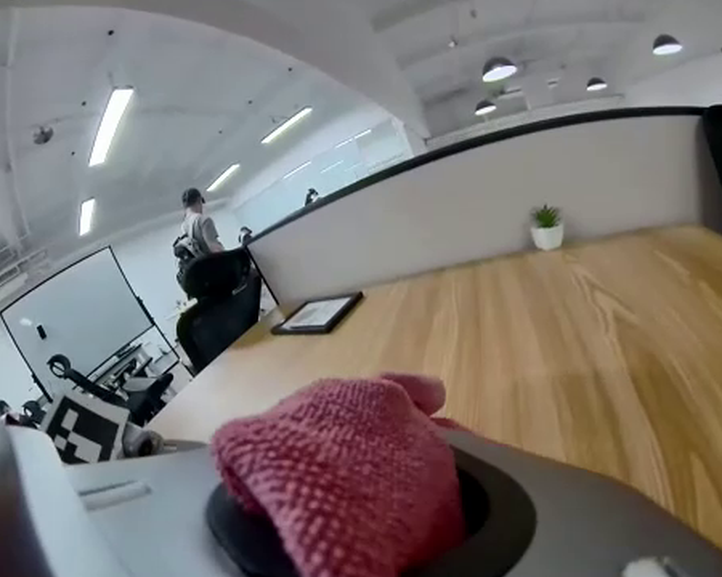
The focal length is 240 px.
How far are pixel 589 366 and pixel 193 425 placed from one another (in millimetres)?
598

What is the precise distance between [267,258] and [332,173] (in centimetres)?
513.3

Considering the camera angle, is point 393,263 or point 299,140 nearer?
point 393,263

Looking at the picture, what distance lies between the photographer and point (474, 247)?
20.31 inches

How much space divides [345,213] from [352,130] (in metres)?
5.19

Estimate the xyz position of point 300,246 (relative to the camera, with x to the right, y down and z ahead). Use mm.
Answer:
(-179, -127, 717)

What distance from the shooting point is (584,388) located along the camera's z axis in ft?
0.51

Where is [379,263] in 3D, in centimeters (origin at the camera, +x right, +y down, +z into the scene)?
(4.8, -6.6, 63.3)

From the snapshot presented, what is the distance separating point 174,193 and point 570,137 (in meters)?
7.57

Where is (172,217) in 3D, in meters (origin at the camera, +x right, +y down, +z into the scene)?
(-4.829, -1.879, 5.367)

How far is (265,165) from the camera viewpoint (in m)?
5.72

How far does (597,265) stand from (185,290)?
3.463 feet

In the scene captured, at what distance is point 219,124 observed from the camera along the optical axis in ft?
13.54

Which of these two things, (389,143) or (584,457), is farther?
(389,143)

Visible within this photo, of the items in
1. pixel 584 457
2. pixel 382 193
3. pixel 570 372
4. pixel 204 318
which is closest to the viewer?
pixel 584 457

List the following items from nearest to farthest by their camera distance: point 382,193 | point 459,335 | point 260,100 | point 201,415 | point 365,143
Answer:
1. point 459,335
2. point 201,415
3. point 382,193
4. point 260,100
5. point 365,143

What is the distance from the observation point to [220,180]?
5332 millimetres

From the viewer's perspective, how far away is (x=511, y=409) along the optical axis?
0.18 meters

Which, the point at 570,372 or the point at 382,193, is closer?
the point at 570,372

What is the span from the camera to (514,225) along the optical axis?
1.504 ft

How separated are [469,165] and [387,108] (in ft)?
11.95

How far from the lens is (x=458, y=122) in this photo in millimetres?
5528

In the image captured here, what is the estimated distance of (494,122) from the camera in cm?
512.8
